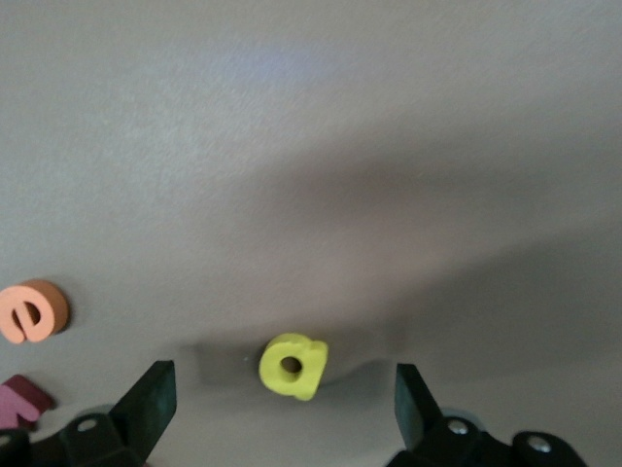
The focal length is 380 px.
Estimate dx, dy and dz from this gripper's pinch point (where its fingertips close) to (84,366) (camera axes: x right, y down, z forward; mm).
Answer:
(-91, -1, 2)

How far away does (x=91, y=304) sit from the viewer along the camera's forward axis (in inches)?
6.28

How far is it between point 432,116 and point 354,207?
1.72 inches

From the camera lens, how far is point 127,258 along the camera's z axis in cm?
15.4

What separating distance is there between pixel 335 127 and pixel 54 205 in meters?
0.117

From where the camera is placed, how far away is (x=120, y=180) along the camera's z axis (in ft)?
0.484

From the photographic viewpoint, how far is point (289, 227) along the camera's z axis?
14.8cm

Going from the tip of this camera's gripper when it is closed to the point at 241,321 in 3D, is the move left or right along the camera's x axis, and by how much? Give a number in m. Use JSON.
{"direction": "left", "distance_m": 0.019}

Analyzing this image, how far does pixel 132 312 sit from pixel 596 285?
0.188m

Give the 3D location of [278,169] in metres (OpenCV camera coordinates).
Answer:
(-0.013, -0.025, 0.143)

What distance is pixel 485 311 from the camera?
0.150m

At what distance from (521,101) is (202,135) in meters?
0.117

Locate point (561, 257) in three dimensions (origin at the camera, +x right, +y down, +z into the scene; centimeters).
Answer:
(9.6, 0.9, 14.4)

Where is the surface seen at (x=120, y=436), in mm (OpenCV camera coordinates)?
(-57, 59, 110)

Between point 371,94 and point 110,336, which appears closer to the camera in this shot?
point 371,94

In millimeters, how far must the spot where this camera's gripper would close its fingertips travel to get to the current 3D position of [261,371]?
16

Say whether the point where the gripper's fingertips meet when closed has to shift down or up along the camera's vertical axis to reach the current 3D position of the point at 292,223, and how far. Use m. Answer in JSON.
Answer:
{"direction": "up", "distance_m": 0.064}

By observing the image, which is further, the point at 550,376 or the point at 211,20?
the point at 550,376

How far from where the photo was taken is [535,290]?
0.483 ft

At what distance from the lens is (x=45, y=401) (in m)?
0.168

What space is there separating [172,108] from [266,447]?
15.0cm

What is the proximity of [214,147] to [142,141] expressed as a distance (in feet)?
0.093

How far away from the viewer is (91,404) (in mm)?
170

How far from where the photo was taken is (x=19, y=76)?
0.141 meters

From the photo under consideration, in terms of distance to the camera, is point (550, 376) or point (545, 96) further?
point (550, 376)
